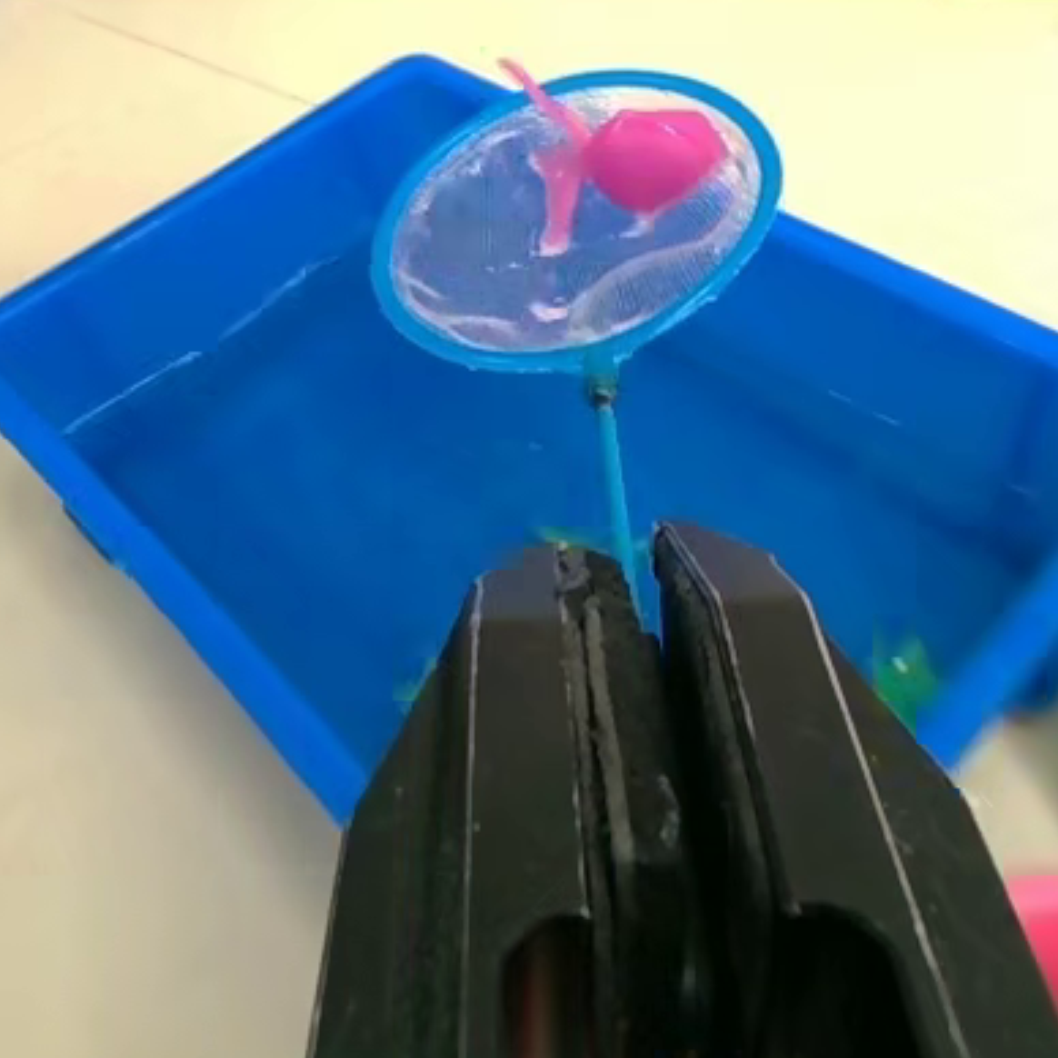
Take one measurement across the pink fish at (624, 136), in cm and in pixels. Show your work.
Actual size ≈ 3.0 cm
Opposite edges: (535, 155), (706, 119)
Size in the image = √((706 - 535)² + (155 - 119)²) = 175 px
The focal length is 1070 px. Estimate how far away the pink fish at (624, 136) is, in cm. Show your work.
Depth = focal length · actual size / size in the image = 1070 · 3.0 / 175 = 18.3 cm
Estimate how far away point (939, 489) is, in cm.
27.5
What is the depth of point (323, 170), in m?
0.37
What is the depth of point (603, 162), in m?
0.18
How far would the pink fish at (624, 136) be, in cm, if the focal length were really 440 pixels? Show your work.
Depth = focal length · actual size / size in the image = 440 · 3.0 / 175 = 7.5 cm
